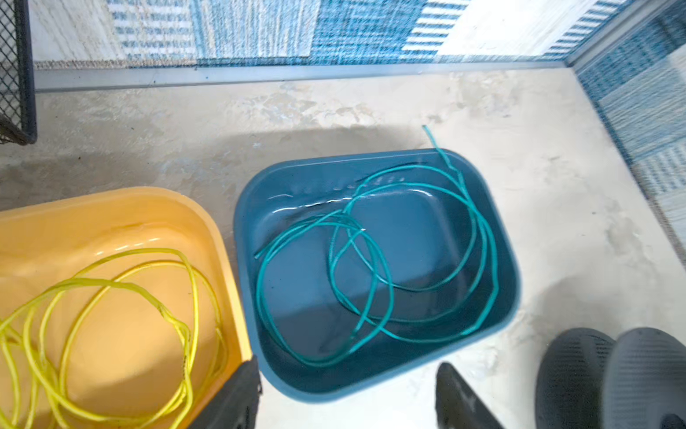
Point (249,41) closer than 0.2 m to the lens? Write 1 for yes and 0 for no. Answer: 0
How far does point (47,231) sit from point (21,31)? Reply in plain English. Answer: As the crow flies, point (21,31) to point (47,231) is 0.121 m.
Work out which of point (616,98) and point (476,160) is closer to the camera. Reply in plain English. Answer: Comparing point (616,98) with point (476,160), the nearer to the camera is point (476,160).
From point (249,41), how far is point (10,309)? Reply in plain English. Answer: Between point (249,41) and point (10,309), the distance is 0.300 m.
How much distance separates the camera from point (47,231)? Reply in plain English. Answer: Point (47,231) has a depth from the camera of 0.195 m.
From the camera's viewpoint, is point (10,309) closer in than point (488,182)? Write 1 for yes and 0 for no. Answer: 1
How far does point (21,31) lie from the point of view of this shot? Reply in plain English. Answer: From the viewpoint of this photo, point (21,31) is 0.190 m away.
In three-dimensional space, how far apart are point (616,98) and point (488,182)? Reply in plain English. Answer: The segment joining point (616,98) and point (488,182) has a length of 0.403 m.
